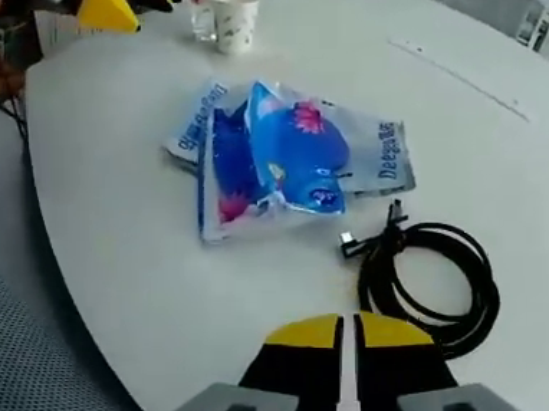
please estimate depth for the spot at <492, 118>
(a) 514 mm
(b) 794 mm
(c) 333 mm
c
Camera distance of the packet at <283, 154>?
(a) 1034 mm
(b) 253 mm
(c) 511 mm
b
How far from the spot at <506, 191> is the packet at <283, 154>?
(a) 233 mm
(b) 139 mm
a
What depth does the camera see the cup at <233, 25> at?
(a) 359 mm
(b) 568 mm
a
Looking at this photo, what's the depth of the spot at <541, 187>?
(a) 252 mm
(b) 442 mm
a
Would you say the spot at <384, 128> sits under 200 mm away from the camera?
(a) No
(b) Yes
a
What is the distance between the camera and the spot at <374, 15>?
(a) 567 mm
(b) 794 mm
a
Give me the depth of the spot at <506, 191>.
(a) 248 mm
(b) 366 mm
a
